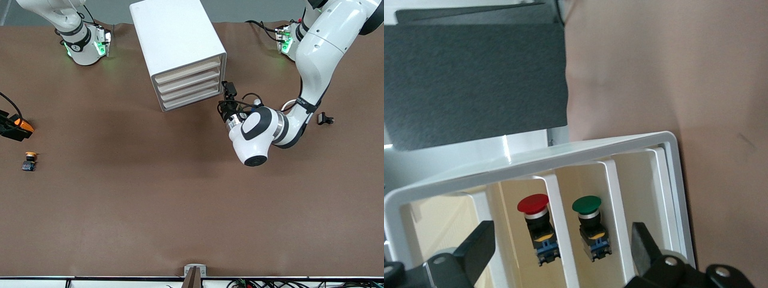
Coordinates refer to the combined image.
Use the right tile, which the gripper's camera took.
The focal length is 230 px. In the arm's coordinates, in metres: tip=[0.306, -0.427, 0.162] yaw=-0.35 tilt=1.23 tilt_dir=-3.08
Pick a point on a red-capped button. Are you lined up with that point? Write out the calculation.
Red-capped button: pixel (537, 225)
Spot straight below the gripper: (732, 179)
Offset right in the image ≈ -0.090 m
Offset up in the image ≈ -0.075 m
Image right, in the arm's axes = (cos(yaw), sin(yaw)) = (cos(-0.35), sin(-0.35)) = (0.939, -0.343)
Image up, in the arm's axes = (-sin(yaw), cos(yaw)) = (0.343, 0.939)
Move = offset right · image right + offset up · image up = -0.090 · (0.939, -0.343) + (-0.075) · (0.343, 0.939) = (-0.110, -0.040) m
Goal = tip + move = (0.306, -0.427) + (-0.110, -0.040) = (0.196, -0.467) m
Distance to move = √((-0.110)² + (-0.040)²) = 0.117 m
Lined up (within 0.02 m)? 0.117 ≥ 0.02, so no
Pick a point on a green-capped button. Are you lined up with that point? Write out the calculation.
Green-capped button: pixel (590, 225)
Spot straight below the gripper: (732, 179)
Offset right in the image ≈ -0.086 m
Offset up in the image ≈ -0.099 m
Image right, in the arm's axes = (cos(yaw), sin(yaw)) = (cos(-0.35), sin(-0.35)) = (0.939, -0.343)
Image up, in the arm's axes = (-sin(yaw), cos(yaw)) = (0.343, 0.939)
Move = offset right · image right + offset up · image up = -0.086 · (0.939, -0.343) + (-0.099) · (0.343, 0.939) = (-0.115, -0.063) m
Goal = tip + move = (0.306, -0.427) + (-0.115, -0.063) = (0.191, -0.490) m
Distance to move = √((-0.115)² + (-0.063)²) = 0.131 m
Lined up (within 0.02 m)? 0.131 ≥ 0.02, so no
